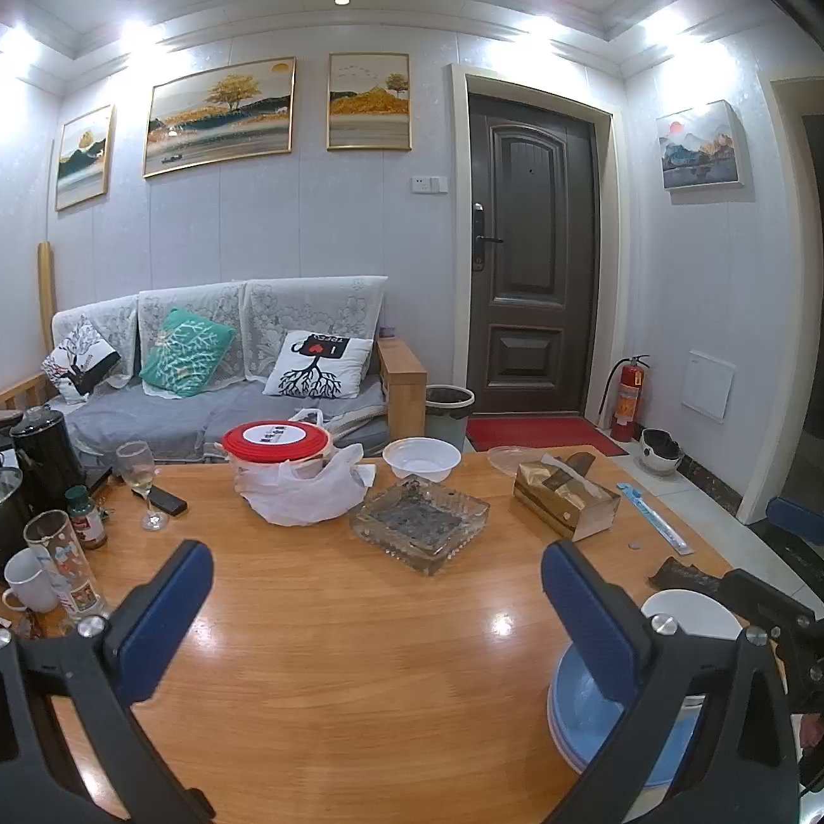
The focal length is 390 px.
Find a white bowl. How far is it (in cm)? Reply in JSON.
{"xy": [430, 459], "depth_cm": 75.2}
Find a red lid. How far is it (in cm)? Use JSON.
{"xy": [261, 442], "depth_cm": 57.2}
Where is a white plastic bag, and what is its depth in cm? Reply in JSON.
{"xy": [286, 499], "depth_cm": 52.9}
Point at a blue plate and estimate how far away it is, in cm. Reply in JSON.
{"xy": [585, 716], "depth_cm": 24.2}
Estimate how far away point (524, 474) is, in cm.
60.0
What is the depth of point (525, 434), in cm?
204.5
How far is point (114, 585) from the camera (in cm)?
40.7
